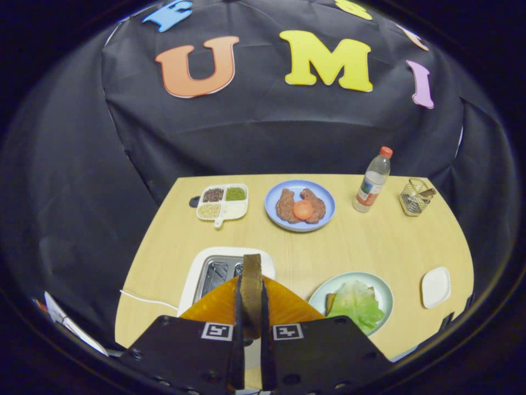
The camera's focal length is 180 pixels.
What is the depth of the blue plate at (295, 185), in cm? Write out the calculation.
Real span ≈ 21.7 cm
Edges: (264, 205), (335, 205)
Span in pixels = 335 - 264 = 71 px
Distance from the camera = focal length · real span / span in pixels = 180 · 21.7 / 71 = 55.0 cm
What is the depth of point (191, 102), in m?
0.53
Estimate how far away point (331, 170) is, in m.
0.76
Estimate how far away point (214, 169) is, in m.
0.75
